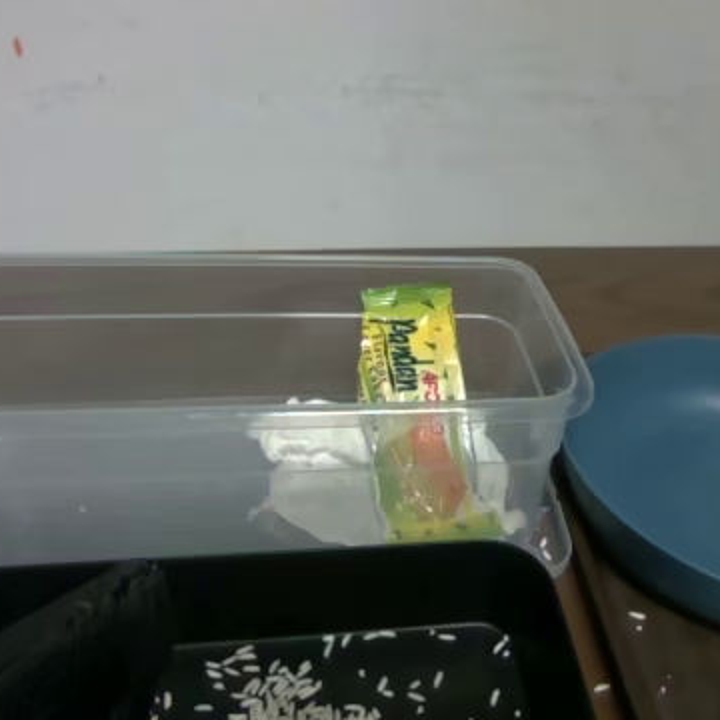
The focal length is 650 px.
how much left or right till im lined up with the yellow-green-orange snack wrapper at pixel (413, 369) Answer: Close to 2.0 centimetres left.
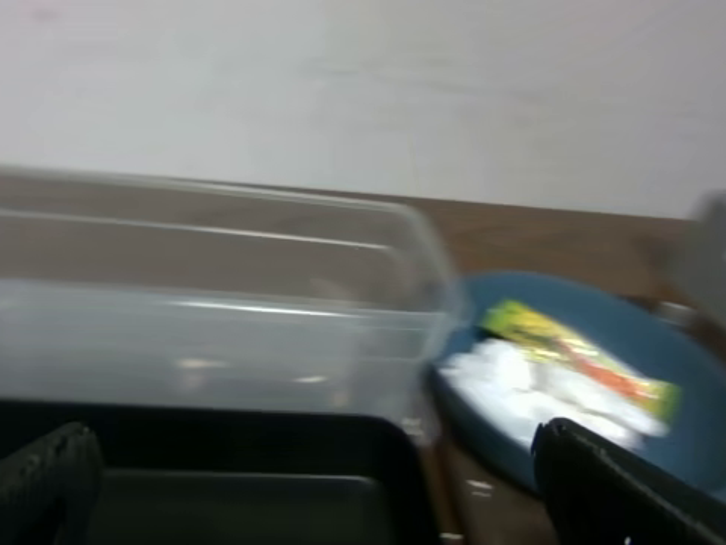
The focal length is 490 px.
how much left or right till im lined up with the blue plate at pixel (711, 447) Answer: Close to 24.1 centimetres right.
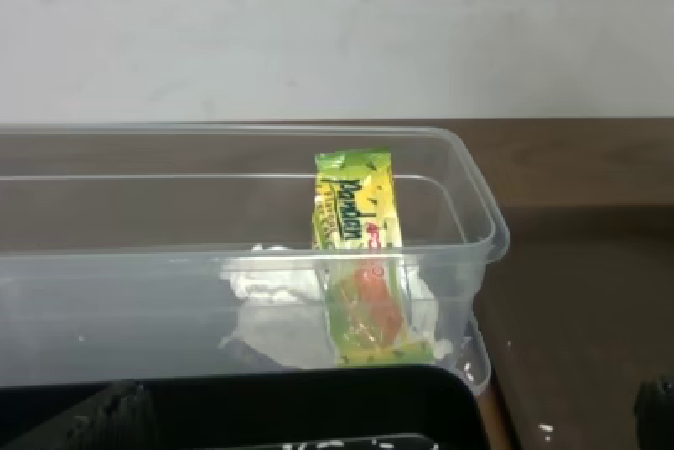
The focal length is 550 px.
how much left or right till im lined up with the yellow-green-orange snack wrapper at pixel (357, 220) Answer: Close to 2.0 centimetres left.
